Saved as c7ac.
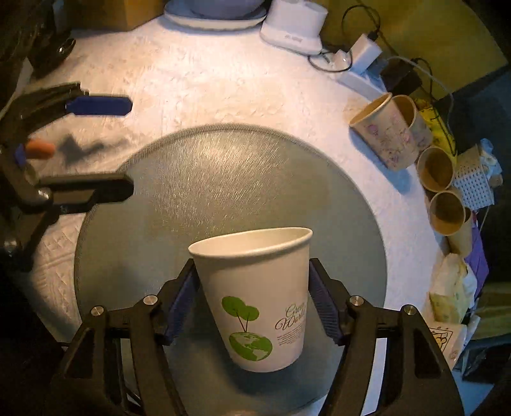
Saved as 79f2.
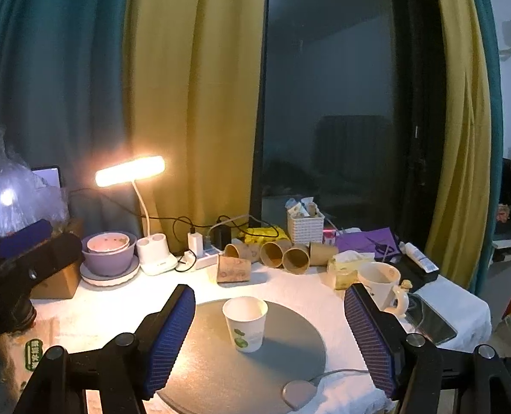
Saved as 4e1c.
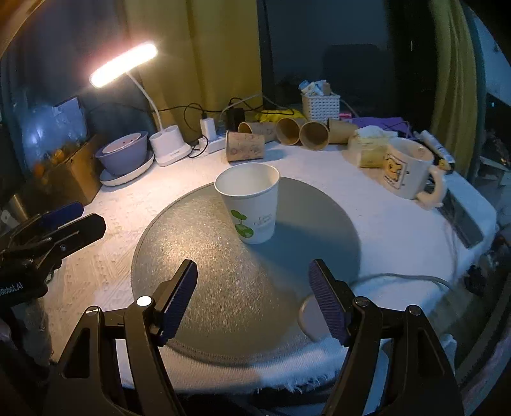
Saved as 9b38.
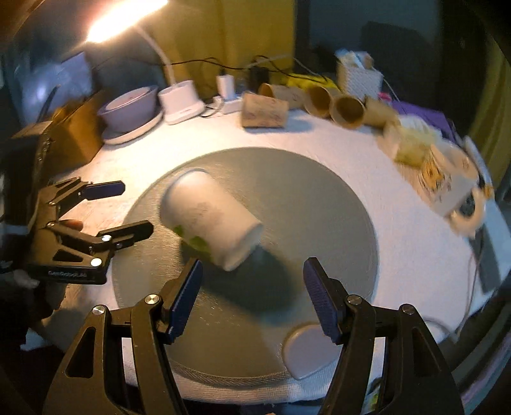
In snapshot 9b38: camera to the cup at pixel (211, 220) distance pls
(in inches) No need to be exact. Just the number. 6
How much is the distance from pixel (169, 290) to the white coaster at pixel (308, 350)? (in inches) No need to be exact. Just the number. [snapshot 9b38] 5
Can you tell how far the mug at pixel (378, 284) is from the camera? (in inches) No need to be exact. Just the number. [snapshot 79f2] 19
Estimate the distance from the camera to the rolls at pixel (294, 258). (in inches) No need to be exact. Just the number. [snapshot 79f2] 28
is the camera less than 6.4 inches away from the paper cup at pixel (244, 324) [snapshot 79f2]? no
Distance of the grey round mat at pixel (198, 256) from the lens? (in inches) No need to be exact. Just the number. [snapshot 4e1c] 9
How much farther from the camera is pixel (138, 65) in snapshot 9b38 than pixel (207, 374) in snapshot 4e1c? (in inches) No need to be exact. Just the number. 8
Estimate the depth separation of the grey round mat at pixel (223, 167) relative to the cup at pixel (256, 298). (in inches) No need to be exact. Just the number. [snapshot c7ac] 3
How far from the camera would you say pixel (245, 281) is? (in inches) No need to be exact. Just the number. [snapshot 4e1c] 8
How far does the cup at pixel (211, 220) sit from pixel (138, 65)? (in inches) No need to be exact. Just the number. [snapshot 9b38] 20
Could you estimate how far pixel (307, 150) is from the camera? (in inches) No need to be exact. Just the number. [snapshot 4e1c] 18
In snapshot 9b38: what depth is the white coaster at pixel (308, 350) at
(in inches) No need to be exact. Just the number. 5
